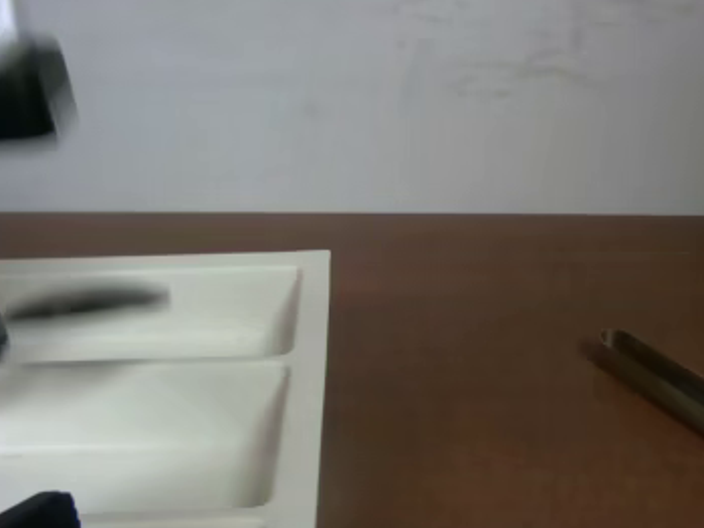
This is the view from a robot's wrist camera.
Is pixel 420,61 further away from the camera than pixel 235,408?
Options: Yes | No
Answer: Yes
need distance pixel 349,150 to pixel 531,164
Options: 8.4 cm | 16.9 cm
Answer: 16.9 cm
How much distance separates the camera from pixel 164,321?
Options: 12.5 cm | 23.4 cm | 43.8 cm
Answer: 43.8 cm
Camera-to-pixel 349,150 range?
Options: 118.9 cm | 61.0 cm | 31.3 cm
Answer: 61.0 cm
Verify: pixel 666,1 has smaller depth from the camera than pixel 31,335.
Options: Yes | No
Answer: No
